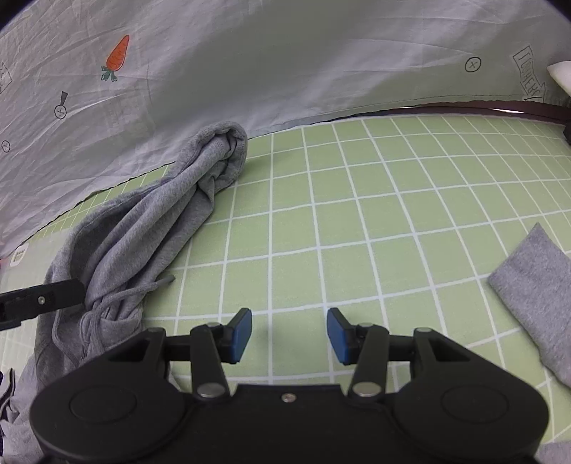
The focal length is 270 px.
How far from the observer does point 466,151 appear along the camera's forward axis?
0.773 ft

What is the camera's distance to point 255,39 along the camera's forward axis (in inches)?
8.89

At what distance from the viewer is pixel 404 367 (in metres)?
0.137

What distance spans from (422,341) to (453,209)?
166mm

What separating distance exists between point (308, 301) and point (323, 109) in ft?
0.796

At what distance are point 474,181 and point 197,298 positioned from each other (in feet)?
0.897

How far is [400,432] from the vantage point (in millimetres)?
41

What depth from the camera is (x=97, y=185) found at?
35.0 centimetres

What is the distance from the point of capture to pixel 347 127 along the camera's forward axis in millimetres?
295

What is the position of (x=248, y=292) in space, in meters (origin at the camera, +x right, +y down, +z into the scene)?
(-0.032, 0.033, 0.191)

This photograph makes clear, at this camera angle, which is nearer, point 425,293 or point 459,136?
point 425,293

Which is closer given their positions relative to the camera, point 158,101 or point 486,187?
point 486,187

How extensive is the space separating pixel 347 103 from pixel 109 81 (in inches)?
12.55

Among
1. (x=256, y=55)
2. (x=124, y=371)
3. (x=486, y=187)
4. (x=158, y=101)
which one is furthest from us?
(x=158, y=101)

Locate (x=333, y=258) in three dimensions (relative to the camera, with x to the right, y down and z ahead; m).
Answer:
(0.030, 0.008, 0.193)

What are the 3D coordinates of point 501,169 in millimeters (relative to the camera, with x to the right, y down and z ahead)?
(227, -84, 212)

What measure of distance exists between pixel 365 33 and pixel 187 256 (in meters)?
0.303

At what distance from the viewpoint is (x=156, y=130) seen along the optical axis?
0.315m

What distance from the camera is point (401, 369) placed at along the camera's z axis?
13.7 centimetres

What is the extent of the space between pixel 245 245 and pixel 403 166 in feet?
0.553

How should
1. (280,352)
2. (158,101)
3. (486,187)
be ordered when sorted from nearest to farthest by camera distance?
(280,352), (486,187), (158,101)

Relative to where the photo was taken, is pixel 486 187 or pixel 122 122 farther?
pixel 122 122

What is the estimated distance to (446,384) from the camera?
51 mm
